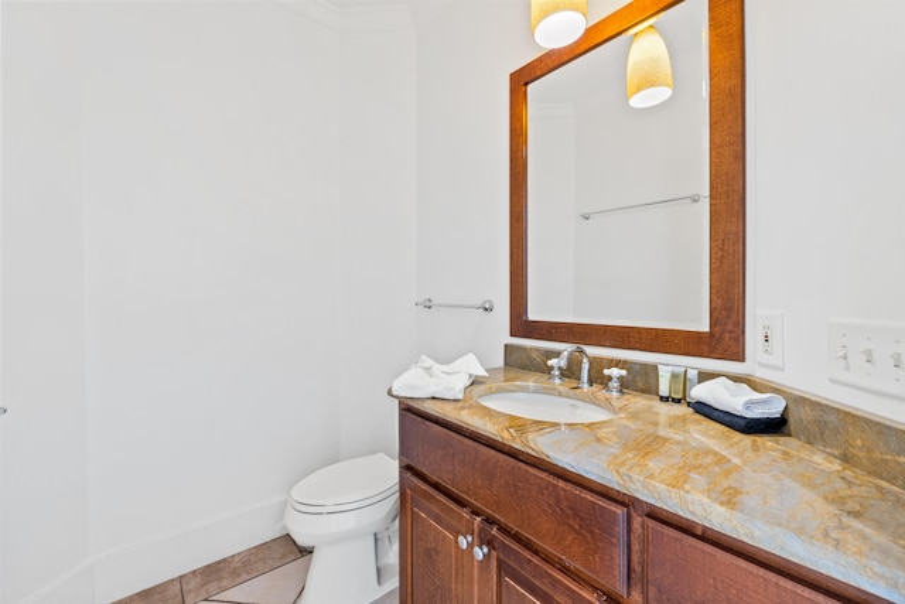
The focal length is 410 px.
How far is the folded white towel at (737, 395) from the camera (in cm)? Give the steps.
Edge pixels: (694, 386), (784, 412)
Actual span ≈ 19.6 cm
Span in the image = √((784 - 694)² + (412 - 386)²) = 94 px
Depth = focal length × actual span / span in the image = 410 × 19.6 / 94 = 85.5 cm
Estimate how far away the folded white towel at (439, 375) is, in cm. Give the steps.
Edge pixels: (393, 381), (487, 376)
Actual span ≈ 27.1 cm
Span in the image = √((487 - 393)² + (381 - 376)²) = 94 px
Depth = focal length × actual span / span in the image = 410 × 27.1 / 94 = 118.2 cm
